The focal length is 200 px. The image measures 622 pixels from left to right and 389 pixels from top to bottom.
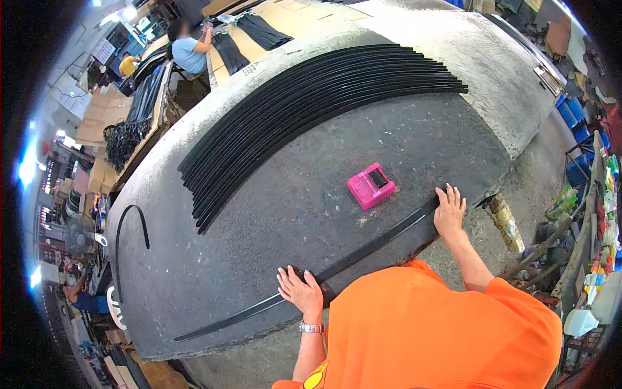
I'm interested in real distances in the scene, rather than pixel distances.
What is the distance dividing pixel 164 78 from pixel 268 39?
123.5 cm

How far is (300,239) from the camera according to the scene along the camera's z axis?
0.58 metres

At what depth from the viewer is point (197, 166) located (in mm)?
710

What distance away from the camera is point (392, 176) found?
23.07 inches

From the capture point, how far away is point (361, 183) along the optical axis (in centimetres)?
56.0

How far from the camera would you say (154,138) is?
95.5cm

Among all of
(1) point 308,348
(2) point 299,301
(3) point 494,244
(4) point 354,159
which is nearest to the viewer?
(1) point 308,348

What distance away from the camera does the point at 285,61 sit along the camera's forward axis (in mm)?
822

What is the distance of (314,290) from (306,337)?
13.3 centimetres

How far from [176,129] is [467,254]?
1.45 metres

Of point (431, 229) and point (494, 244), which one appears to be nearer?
point (431, 229)

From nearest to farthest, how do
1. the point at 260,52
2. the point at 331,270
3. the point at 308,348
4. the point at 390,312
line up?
the point at 390,312
the point at 308,348
the point at 331,270
the point at 260,52

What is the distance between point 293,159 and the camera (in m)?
0.67

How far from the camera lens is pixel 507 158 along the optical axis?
0.52 m

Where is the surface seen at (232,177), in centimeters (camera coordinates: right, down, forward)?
(-36.0, -8.6, 67.7)

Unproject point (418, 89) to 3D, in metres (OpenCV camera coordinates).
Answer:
(0.345, -0.434, 0.635)

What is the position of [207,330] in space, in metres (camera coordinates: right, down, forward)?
(-0.464, 0.493, 0.529)

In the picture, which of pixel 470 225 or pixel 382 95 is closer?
pixel 382 95

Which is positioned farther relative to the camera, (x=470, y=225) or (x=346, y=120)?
(x=470, y=225)

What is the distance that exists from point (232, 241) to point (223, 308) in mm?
250

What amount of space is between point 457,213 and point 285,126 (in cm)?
64.1

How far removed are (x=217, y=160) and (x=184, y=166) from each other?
0.729ft

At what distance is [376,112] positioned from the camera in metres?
0.65
